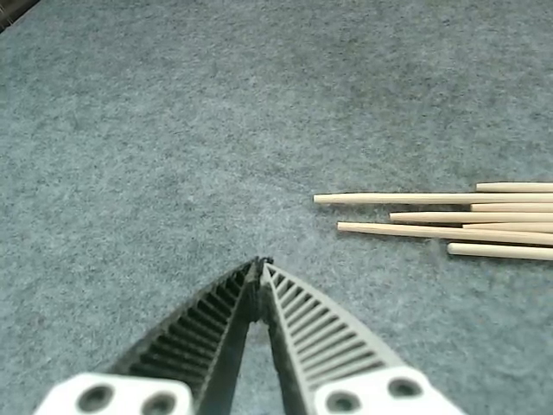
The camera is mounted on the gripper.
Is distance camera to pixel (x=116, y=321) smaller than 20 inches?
Yes.
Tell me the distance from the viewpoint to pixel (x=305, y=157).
~24 centimetres.
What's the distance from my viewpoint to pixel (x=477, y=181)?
~22 centimetres.
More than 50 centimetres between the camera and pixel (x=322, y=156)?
No.
